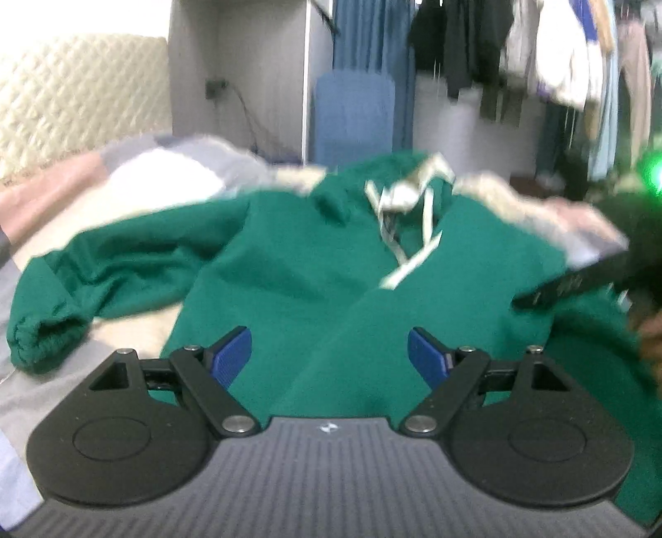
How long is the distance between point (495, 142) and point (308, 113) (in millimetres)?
1583

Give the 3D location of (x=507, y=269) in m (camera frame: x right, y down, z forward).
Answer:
(0.225, 0.017, 0.336)

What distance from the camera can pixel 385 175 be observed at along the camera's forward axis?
0.67 meters

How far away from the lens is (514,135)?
6.531 ft

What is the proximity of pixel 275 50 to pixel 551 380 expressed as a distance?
1704 mm

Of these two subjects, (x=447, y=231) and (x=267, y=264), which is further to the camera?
(x=447, y=231)

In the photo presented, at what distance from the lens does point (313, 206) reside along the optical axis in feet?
1.65

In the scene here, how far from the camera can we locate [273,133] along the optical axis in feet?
5.12

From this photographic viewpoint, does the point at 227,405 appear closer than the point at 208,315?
Yes

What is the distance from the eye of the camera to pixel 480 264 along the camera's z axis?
0.36 metres

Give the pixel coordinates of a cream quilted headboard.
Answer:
(75, 91)

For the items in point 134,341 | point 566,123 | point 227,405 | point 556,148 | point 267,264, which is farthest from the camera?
point 556,148

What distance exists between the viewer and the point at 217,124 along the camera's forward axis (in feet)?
5.18

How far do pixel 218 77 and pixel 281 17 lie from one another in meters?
0.49

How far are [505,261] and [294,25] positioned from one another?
1524mm

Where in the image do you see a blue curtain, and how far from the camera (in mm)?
(364, 50), 1887 mm

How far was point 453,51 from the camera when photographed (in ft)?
3.72

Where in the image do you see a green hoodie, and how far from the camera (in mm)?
(290,265), 330 mm

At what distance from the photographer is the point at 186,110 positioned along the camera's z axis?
49.73 inches

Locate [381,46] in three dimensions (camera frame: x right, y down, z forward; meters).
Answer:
(0.405, -1.556, 1.860)
